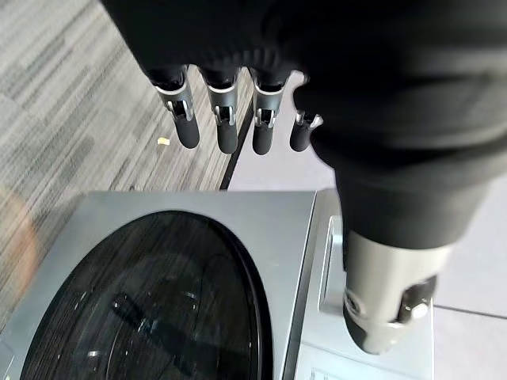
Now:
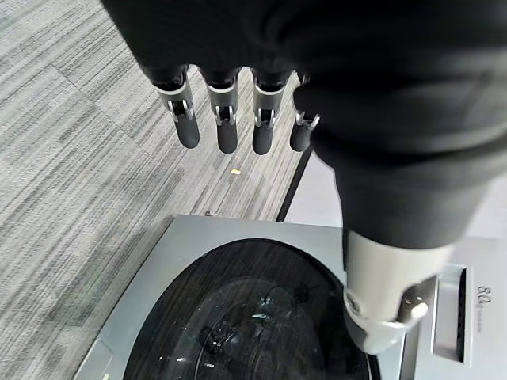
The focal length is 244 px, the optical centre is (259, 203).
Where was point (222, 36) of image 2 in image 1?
on the gripper
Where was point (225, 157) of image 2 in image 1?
[148, 125]
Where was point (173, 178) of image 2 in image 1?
[78, 149]
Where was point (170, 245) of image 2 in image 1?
[79, 226]
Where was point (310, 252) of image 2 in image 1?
[224, 225]
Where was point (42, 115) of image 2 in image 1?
out of view
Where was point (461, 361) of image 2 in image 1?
hidden
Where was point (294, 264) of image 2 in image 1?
[205, 235]
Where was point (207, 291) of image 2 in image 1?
[114, 275]
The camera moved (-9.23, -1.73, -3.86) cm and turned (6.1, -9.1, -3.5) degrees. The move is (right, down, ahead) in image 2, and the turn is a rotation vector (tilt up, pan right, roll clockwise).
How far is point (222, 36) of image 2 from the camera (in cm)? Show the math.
In image 1: it moves with the camera, so can't triangulate
Estimated depth ≈ 6.3 cm
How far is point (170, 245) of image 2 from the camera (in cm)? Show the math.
In image 1: (79, 226)
Lens distortion: small
Without the rotation = (79, 226) rotated by (-6.1, 9.1, 3.5) degrees = (130, 240)
Disparity in x = 130 - 170 = -40 px
Pixels from centre = 130 - 259 = -129 px
Depth = (focal length × move right - pixels from centre × move ahead) / disparity = (244 × (-9.23) - (-129) × (-3.86)) / (-40) = (-2252.12 - 497.94) / (-40) = -2750.06 / (-40) = 68.8 cm
